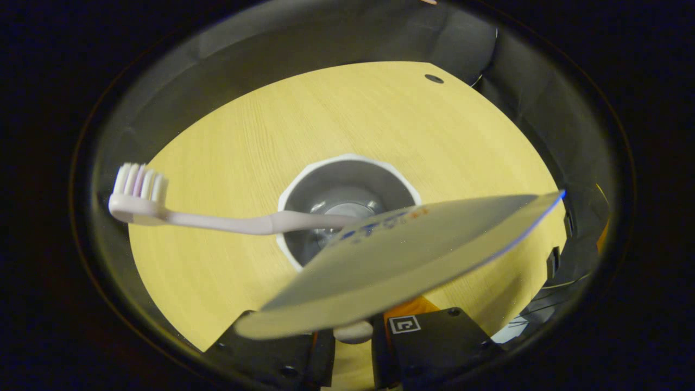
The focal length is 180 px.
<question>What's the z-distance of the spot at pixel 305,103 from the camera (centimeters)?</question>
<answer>roughly 28.5 centimeters</answer>
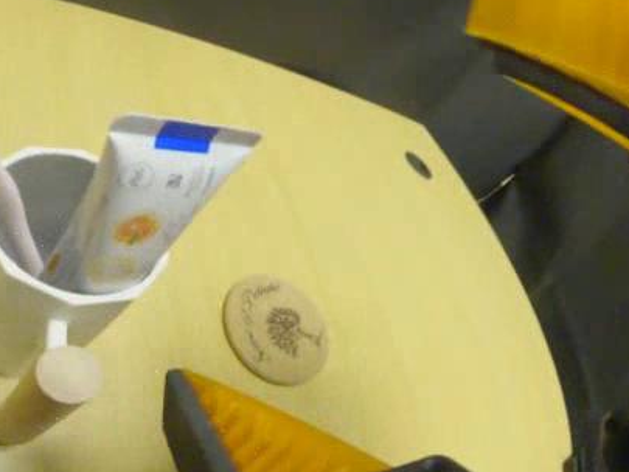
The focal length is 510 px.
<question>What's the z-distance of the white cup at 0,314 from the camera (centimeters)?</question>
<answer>roughly 13.6 centimeters</answer>
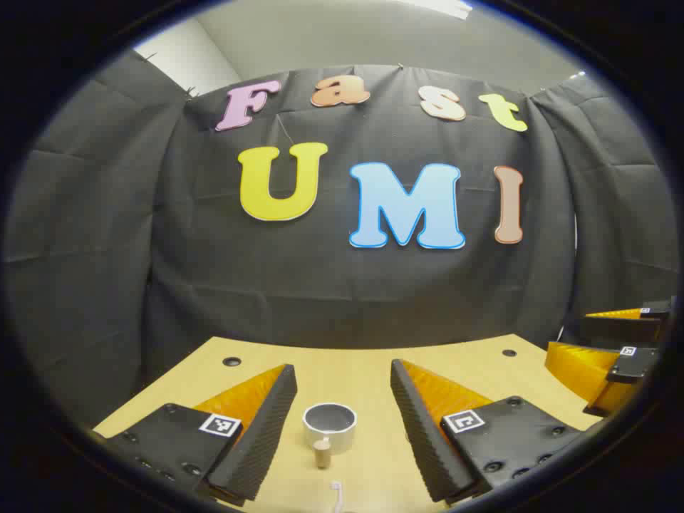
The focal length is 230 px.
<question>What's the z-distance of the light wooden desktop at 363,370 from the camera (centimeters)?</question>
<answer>roughly 55.7 centimeters</answer>
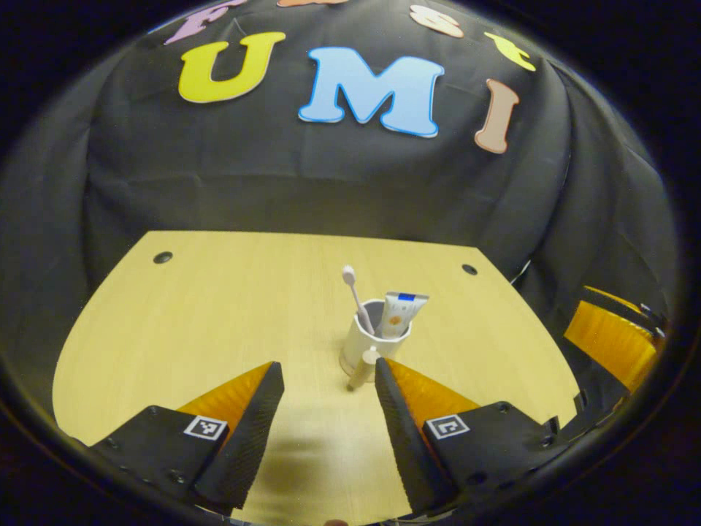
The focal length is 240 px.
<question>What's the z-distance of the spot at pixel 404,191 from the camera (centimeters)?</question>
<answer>roughly 60.9 centimeters</answer>
